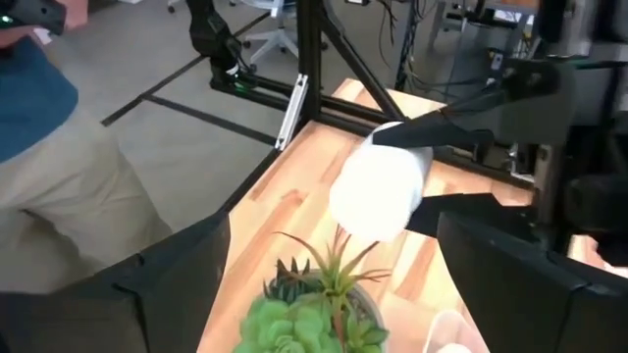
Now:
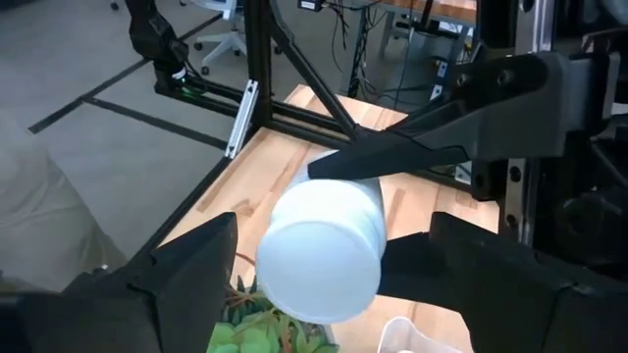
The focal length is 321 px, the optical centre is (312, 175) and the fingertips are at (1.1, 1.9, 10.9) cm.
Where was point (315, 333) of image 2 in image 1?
[365, 318]
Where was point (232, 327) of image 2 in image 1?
[286, 304]
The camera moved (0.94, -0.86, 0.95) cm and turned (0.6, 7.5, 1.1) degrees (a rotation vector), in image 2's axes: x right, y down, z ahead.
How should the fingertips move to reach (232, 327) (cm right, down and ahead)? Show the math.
Same point in image 1: (286, 304)
Lens distortion: small
Corrected for the turn = (286, 304) rotated by (-0.6, -7.5, -1.1) degrees = (245, 311)
Shift in y = 311 - 327 = -16 px
Pixels from centre = 311 - 175 = 136 px
Depth = (focal length * move down - pixels from centre * move ahead) / shift = (321 * (-0.86) - 136 * 0.95) / (-16) = (-276.06 - 129.2) / (-16) = -405.26 / (-16) = 25.3 cm
Right of the camera ≈ -6.4 cm
Down from the camera ≈ 12.1 cm
From the fingertips = (right, down, depth) - fingertips = (-6.4, 12.1, 25.3) - (1.1, 1.9, 10.9) = (-7.5, 10.2, 14.4) cm
If I closed now, would that point be between the fingertips? no
